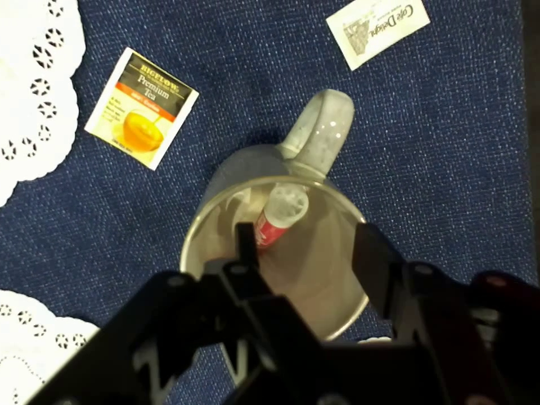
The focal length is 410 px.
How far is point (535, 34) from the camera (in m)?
0.931
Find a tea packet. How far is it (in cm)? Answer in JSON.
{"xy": [141, 109], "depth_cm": 28.4}
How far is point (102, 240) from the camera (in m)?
0.316
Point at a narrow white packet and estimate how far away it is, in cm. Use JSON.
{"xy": [377, 31], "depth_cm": 26.9}
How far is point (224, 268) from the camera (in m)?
0.127
